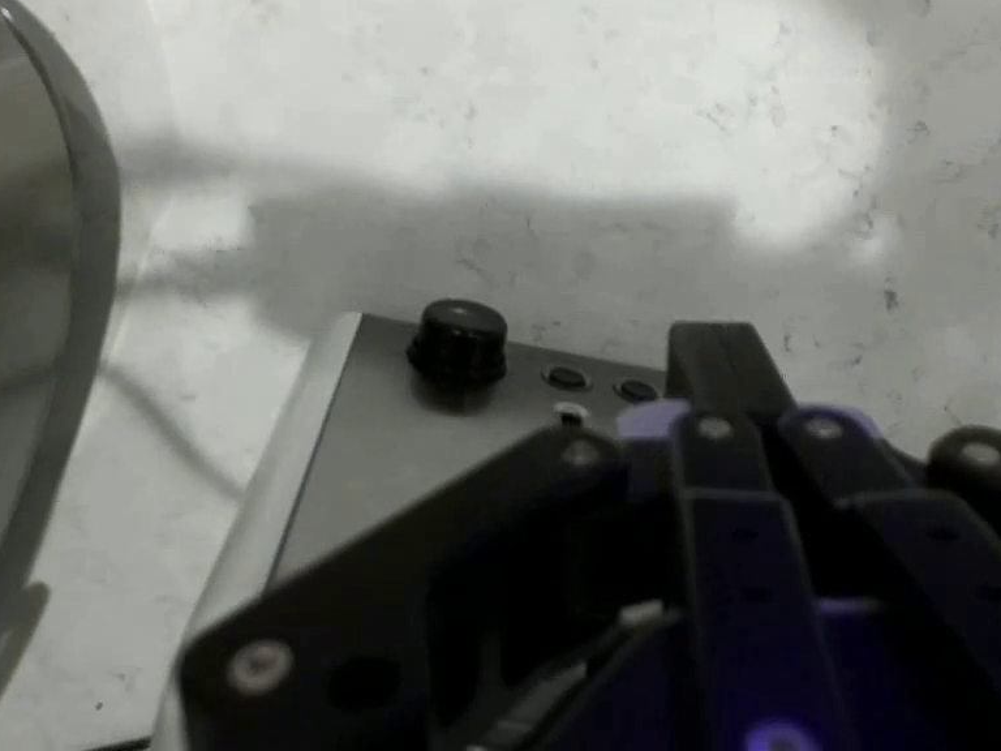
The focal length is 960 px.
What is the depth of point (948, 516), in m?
0.100
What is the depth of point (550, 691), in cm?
11.5
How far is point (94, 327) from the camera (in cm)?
32.3
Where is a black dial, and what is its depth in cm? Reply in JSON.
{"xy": [458, 343], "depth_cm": 27.2}
